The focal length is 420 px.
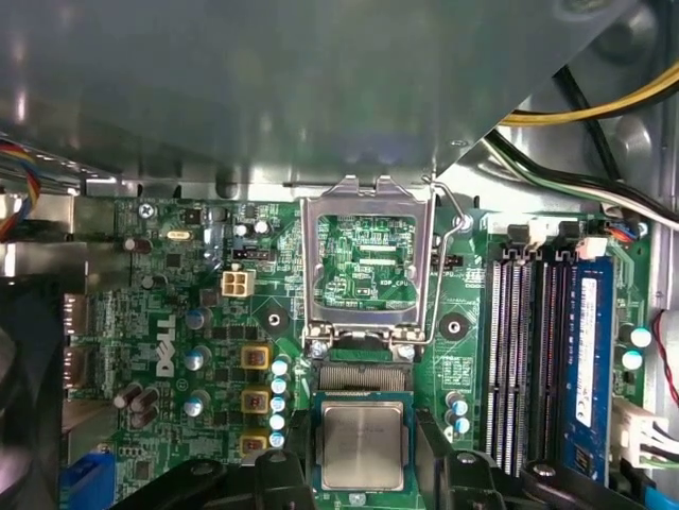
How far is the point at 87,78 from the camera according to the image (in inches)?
2.93

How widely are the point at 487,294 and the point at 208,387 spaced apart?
12.4cm

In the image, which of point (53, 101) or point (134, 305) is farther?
point (134, 305)

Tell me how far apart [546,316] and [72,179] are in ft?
0.684

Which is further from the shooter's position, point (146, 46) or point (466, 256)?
point (466, 256)

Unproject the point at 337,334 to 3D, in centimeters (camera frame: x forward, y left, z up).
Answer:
(17.3, 0.1, -3.0)

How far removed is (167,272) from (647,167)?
21.4cm

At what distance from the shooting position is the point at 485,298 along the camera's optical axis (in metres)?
0.175

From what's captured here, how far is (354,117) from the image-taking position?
0.090 m

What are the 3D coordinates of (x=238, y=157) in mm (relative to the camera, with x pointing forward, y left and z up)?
(135, 33, 33)

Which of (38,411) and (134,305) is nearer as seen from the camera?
(38,411)

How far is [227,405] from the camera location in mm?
179

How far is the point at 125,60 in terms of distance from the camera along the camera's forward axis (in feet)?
0.218

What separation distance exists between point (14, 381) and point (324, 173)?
0.116 metres

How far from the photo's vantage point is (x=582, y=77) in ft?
0.599

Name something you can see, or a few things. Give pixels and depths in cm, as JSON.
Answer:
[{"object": "grey metal box", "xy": [264, 84], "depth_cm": 7.4}, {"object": "cpu", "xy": [364, 445], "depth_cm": 15.2}, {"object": "green motherboard", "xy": [190, 319], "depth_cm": 17.0}]

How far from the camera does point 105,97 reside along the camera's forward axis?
83mm

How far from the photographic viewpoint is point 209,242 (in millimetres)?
178
